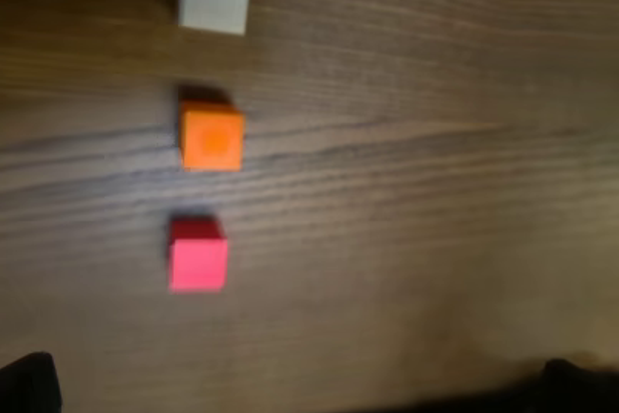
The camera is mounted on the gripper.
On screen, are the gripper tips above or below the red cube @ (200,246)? Below
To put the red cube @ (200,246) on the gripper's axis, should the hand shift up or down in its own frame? down
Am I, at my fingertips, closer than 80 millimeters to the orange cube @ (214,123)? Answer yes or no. No
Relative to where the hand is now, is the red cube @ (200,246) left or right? left
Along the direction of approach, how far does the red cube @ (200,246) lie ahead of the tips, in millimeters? 129
